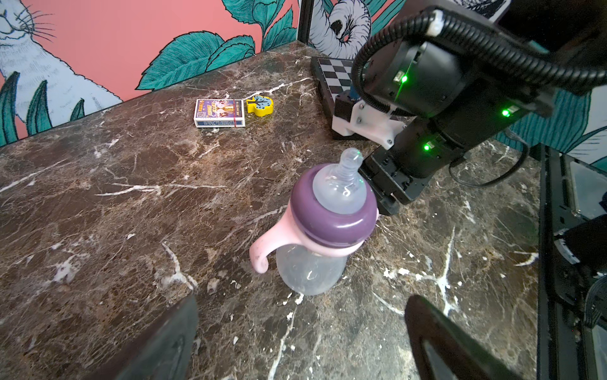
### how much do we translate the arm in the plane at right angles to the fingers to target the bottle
Right 0.018 m; up 0.001 m.

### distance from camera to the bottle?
Around 0.142 m.

